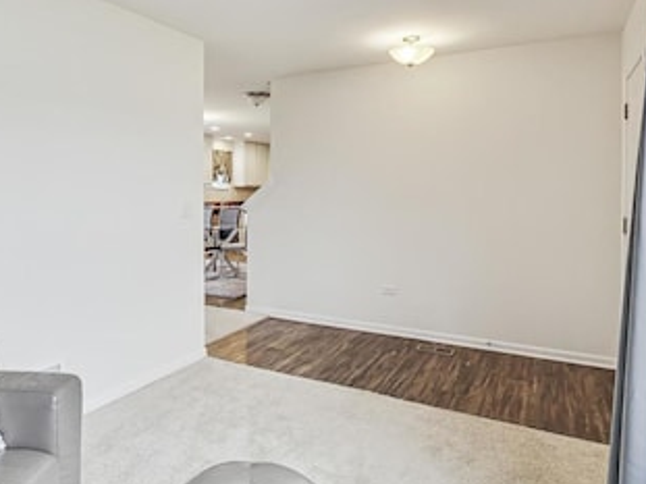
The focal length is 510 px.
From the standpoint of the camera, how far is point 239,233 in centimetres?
864

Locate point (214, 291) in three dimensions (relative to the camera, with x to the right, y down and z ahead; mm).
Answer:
(-1420, 639, 6458)

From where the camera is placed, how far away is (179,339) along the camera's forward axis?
3734mm

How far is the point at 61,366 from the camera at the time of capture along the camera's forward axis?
9.10ft

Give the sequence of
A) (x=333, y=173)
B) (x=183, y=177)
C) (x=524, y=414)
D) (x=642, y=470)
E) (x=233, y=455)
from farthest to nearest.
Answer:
(x=333, y=173), (x=183, y=177), (x=524, y=414), (x=233, y=455), (x=642, y=470)

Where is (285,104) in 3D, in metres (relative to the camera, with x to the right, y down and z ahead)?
(-0.41, -1.38, 5.14)

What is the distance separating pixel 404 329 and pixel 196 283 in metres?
1.97

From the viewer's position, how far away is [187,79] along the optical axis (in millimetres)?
3750

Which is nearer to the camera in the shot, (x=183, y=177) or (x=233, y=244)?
(x=183, y=177)

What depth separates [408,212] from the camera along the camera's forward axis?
470 cm

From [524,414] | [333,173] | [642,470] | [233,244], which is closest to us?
[642,470]

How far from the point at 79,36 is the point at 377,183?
9.21ft

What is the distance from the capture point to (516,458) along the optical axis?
8.49 ft

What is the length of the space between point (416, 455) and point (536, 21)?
2937 millimetres

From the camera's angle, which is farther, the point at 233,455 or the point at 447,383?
the point at 447,383

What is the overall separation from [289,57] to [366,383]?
9.01 feet

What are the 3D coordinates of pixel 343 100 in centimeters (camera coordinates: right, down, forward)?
(17, -133, 488)

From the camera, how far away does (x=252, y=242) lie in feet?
17.9

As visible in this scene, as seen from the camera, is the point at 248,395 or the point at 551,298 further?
the point at 551,298

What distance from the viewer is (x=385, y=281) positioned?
483 cm

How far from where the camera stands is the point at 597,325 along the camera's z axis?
4.11 m

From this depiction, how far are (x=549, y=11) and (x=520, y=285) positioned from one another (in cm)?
203

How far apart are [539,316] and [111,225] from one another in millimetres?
3332
